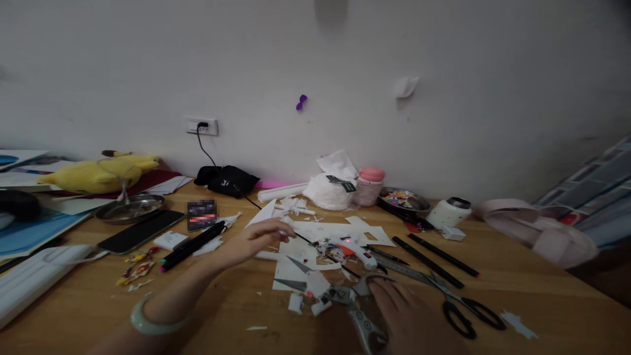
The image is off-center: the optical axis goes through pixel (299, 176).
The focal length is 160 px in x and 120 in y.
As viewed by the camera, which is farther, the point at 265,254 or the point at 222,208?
the point at 222,208

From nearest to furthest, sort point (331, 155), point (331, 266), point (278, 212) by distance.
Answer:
point (331, 266) < point (278, 212) < point (331, 155)

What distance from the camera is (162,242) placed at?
33.3cm

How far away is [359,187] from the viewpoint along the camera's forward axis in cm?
51.3

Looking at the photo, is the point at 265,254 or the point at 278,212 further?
the point at 278,212

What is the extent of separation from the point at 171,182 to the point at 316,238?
0.609 metres

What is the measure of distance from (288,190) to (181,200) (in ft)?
1.153

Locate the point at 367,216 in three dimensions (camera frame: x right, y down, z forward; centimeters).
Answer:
(22.5, 17.3, 51.4)

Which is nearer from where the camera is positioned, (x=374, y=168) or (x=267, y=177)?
(x=374, y=168)

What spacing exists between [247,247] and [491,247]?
2.169 ft

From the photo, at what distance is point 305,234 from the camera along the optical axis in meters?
0.420

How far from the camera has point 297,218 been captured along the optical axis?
0.475 meters

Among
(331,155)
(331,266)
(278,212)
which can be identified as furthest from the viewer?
(331,155)

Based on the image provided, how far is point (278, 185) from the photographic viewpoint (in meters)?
0.653

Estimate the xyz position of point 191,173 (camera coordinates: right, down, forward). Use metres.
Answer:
(-0.452, -0.022, 0.658)

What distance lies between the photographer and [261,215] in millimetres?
434

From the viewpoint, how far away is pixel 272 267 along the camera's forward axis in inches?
12.43

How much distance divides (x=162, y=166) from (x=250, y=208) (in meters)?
0.465

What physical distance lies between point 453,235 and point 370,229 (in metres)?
0.229

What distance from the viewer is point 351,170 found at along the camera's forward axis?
1.956ft

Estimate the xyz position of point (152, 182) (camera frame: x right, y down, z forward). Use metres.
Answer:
(-0.555, 0.026, 0.593)

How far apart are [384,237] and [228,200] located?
0.494 m

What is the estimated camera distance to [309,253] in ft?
1.179
